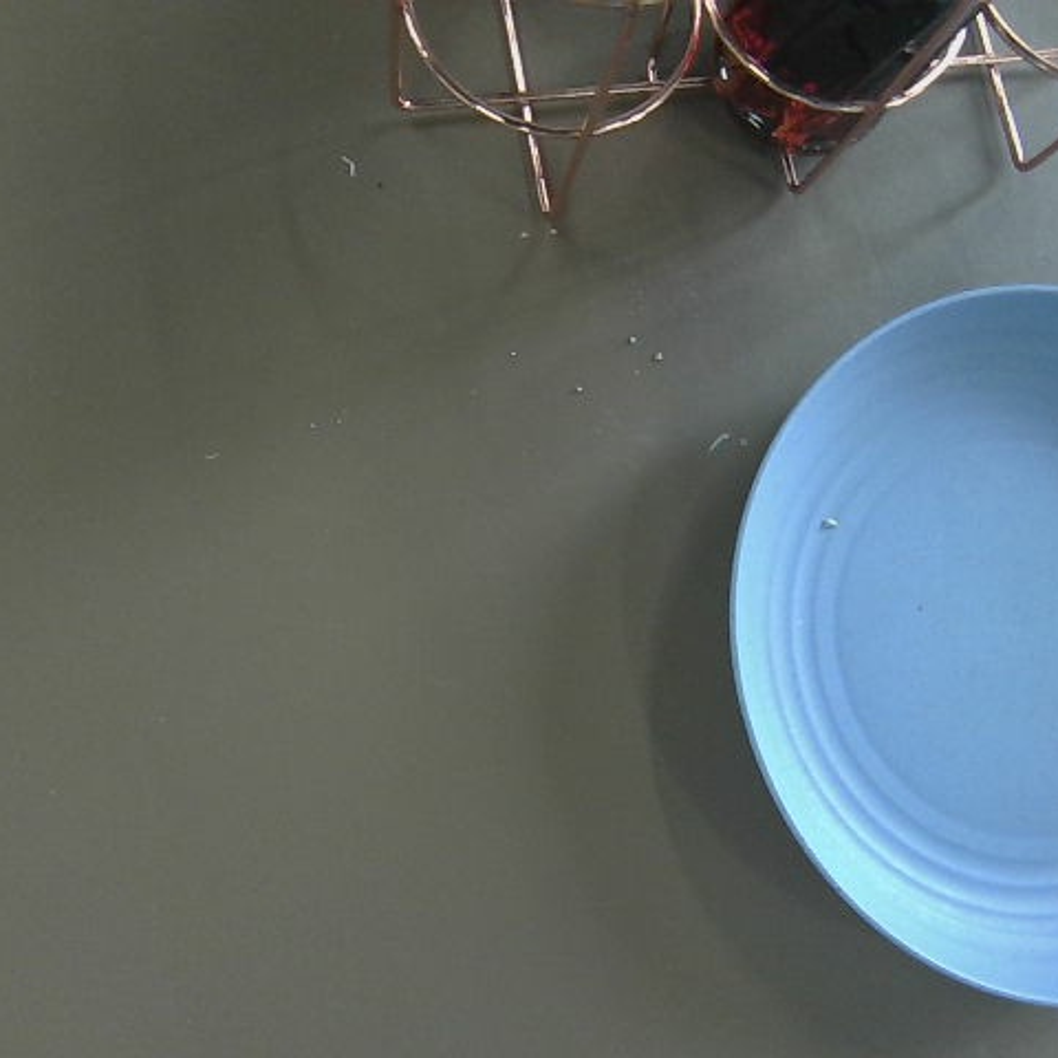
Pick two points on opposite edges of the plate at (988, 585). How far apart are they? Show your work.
Physical size ≈ 22.0 cm
Edge pixels: (988, 289), (988, 988)
Size in the image = 988 - 289 = 699 px
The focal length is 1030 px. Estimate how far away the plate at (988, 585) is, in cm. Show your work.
Depth = focal length · physical size / size in the image = 1030 · 22.0 / 699 = 32.4 cm
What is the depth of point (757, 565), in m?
0.327
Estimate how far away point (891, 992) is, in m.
0.332
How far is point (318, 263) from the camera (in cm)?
33.3
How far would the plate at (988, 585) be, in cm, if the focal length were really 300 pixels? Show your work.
Depth = focal length · physical size / size in the image = 300 · 22.0 / 699 = 9.4 cm
